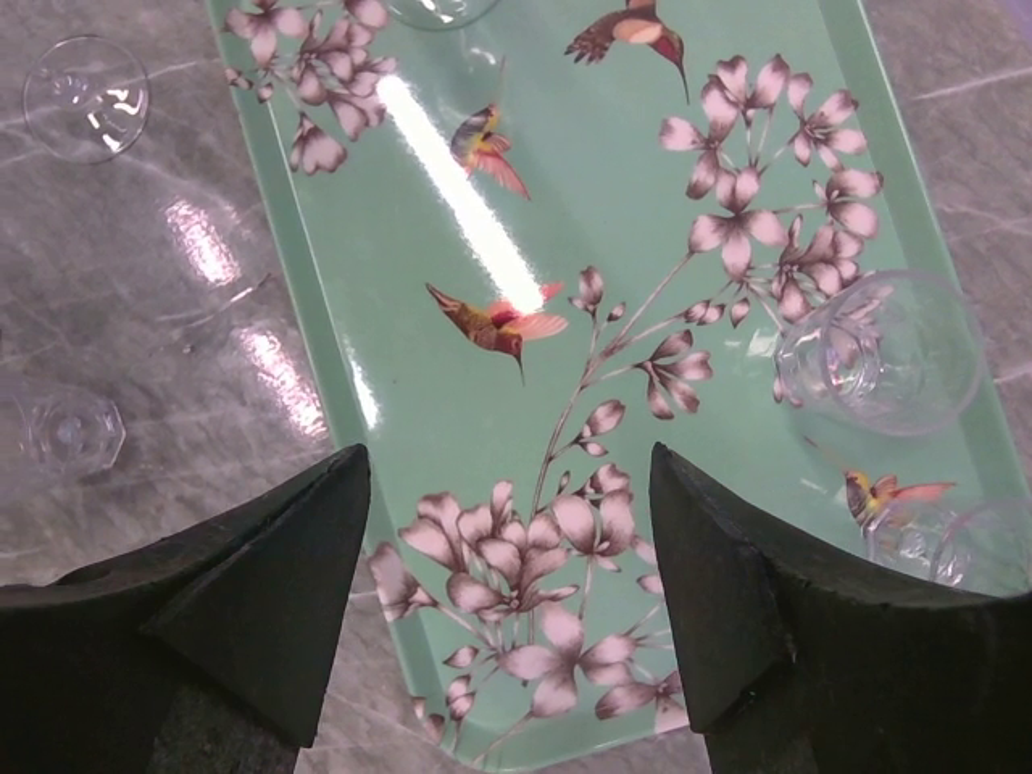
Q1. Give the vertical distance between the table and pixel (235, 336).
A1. Its height is 0.0 centimeters.

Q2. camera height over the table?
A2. It's 32.2 centimeters up.

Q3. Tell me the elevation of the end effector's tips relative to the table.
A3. The tips are 17.2 centimeters up.

